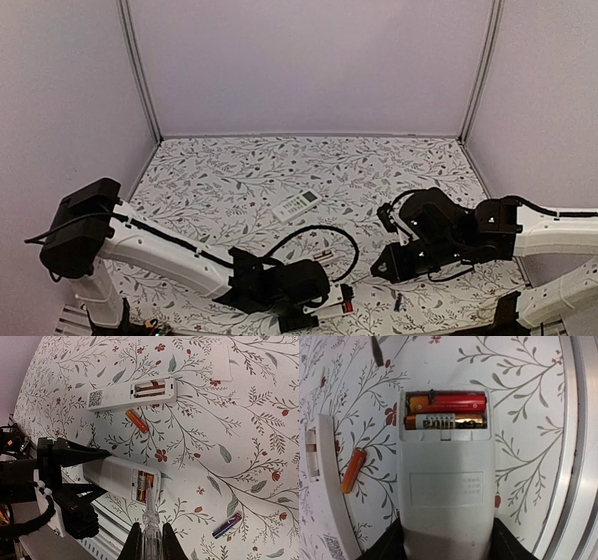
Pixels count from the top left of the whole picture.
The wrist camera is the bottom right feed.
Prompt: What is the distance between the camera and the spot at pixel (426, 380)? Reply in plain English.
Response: Seen from the camera, the spot at pixel (426, 380) lies at a depth of 10.9 centimetres.

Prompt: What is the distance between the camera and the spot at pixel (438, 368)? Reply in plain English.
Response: Seen from the camera, the spot at pixel (438, 368) lies at a depth of 10.8 centimetres.

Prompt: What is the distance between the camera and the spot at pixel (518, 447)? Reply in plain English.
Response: Seen from the camera, the spot at pixel (518, 447) lies at a depth of 9.4 centimetres.

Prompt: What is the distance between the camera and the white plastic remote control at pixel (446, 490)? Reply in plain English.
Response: Seen from the camera, the white plastic remote control at pixel (446, 490) lies at a depth of 8.0 centimetres.

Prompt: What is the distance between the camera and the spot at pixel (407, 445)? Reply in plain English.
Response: Seen from the camera, the spot at pixel (407, 445) lies at a depth of 8.2 centimetres.

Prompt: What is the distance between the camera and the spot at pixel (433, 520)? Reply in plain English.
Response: Seen from the camera, the spot at pixel (433, 520) lies at a depth of 7.9 centimetres.

